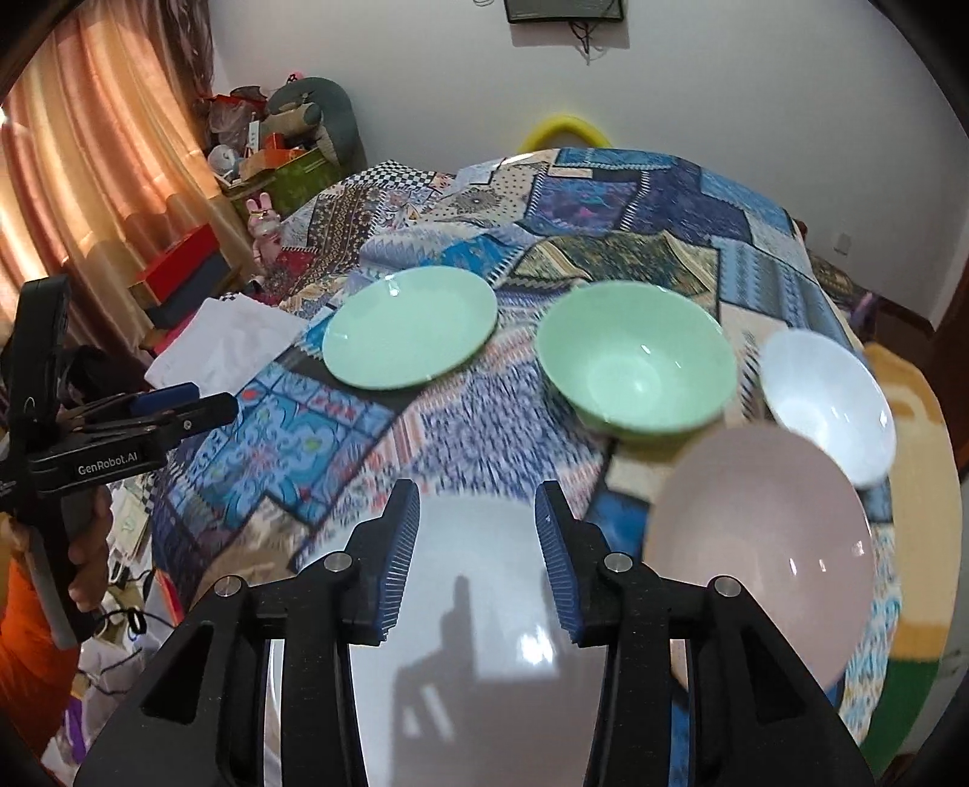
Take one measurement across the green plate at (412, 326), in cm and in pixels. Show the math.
True size ≈ 18.3 cm
Edge pixels: (329, 369), (489, 285)
Size in the image = √((489 − 329)² + (369 − 285)²) = 181 px
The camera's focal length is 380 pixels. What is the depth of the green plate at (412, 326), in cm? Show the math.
Distance from the camera = focal length × true size / size in the image = 380 × 18.3 / 181 = 38.4 cm
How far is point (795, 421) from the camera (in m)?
0.22
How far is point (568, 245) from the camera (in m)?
0.43
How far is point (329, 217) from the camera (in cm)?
81.8
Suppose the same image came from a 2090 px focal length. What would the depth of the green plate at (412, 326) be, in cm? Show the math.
Distance from the camera = focal length × true size / size in the image = 2090 × 18.3 / 181 = 211.3 cm
